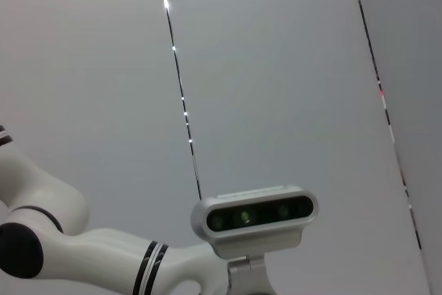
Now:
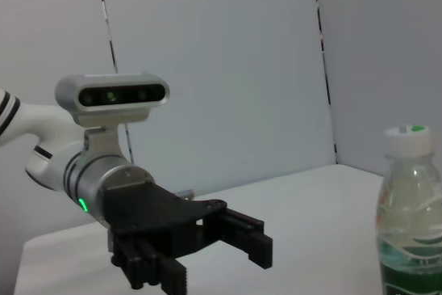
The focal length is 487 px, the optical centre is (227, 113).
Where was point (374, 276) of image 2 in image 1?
out of view
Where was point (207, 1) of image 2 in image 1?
[291, 166]
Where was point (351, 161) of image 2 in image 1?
out of view
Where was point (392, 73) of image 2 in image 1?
out of view
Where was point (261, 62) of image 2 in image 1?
[348, 223]
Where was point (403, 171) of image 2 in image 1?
out of view
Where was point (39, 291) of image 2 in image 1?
out of view
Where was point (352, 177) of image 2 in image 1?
out of view
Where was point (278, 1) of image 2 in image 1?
[360, 162]
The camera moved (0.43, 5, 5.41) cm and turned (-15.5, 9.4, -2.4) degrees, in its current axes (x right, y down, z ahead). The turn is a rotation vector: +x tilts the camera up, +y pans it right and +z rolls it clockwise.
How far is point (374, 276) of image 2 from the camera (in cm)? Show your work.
In image 1: out of view, so can't triangulate
Depth ≈ 51.1 cm
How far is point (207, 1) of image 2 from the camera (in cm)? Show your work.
In image 1: (291, 166)
Lens distortion: small
Corrected for the turn = (291, 166) rotated by (15.5, -9.4, 2.4) degrees = (211, 34)
Disparity in y = 34 − 1 = 33 px
Pixels from centre = 34 − 113 = -79 px
Depth = (focal length × move down − pixels from centre × move ahead) / disparity = (487 × 5 − (-79) × 5.41) / 33 = (2435 − (-427.39)) / 33 = 2862.39 / 33 = 86.7 cm
